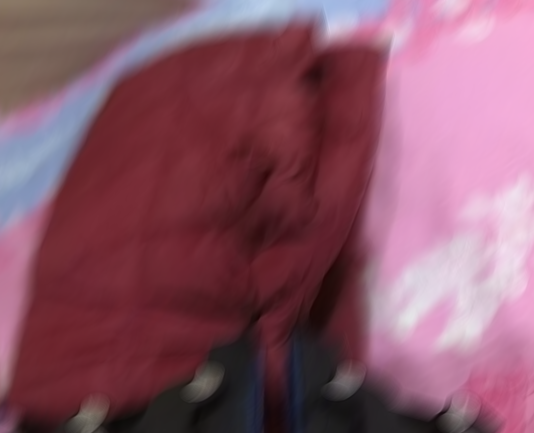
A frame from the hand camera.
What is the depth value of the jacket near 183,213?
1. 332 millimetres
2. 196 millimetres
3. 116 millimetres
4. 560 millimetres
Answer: 2
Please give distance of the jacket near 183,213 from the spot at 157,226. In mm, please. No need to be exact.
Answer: 17 millimetres
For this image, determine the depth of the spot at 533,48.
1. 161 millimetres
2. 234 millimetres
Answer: 2
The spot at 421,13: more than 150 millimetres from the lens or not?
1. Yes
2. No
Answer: 1
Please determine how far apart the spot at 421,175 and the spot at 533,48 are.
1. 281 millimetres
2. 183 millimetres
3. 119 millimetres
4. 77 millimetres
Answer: 2
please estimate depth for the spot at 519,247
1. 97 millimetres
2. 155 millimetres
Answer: 2
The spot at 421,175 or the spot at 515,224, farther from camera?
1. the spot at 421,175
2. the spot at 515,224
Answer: 1
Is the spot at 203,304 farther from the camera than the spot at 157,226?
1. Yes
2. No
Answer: 2
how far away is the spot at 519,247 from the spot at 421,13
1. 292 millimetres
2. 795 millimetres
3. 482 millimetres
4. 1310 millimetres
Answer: 1
